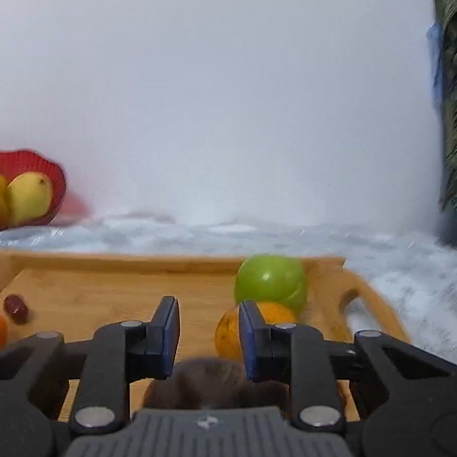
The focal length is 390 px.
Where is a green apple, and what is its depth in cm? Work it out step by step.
Position in the image: (264, 276)
Opposite edges: (236, 275), (307, 288)
Apparent span = sqrt((307 - 236)^2 + (288 - 275)^2) = 72 px
Actual span ≈ 5.4 cm
Distance = focal length * actual span / apparent span = 390 * 5.4 / 72 = 29.2 cm
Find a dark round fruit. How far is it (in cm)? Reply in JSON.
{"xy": [16, 309], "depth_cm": 27.8}
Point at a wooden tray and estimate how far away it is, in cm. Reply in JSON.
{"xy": [74, 295], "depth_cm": 33.3}
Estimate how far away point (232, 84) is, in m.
0.660
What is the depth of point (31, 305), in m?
0.311
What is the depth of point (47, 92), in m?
0.679
